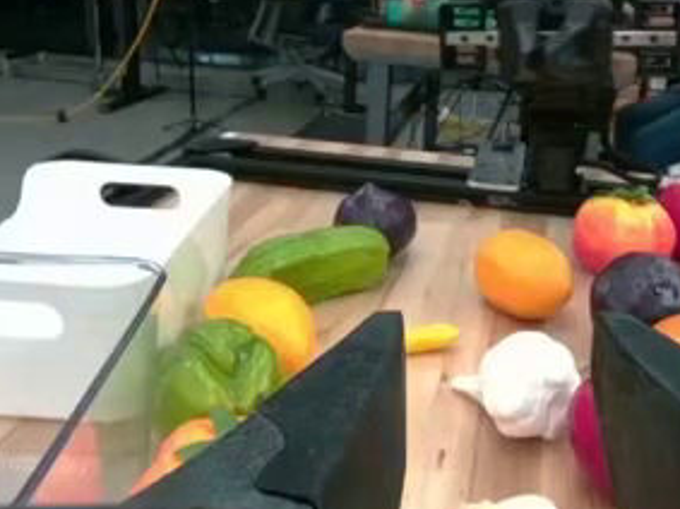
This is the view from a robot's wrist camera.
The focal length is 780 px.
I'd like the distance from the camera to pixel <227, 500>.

2.4 inches.

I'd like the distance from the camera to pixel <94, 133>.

168.0 inches.

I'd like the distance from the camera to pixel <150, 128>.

172.6 inches.

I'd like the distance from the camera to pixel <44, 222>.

21.7 inches.

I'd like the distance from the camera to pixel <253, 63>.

169.9 inches.

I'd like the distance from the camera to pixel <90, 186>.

22.5 inches.

